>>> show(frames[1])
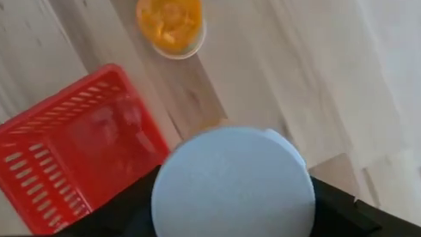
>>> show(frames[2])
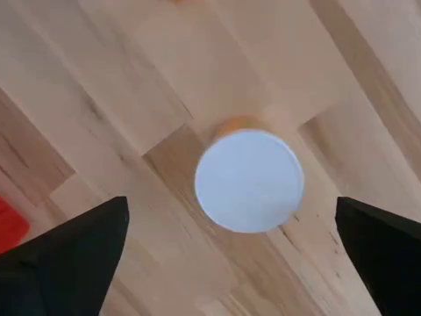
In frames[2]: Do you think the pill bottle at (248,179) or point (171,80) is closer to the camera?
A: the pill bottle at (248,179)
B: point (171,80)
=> A
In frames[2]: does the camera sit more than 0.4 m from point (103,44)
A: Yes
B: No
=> B
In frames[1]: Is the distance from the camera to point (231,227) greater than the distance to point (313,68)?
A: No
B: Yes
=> A
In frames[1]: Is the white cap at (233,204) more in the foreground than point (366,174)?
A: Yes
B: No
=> A
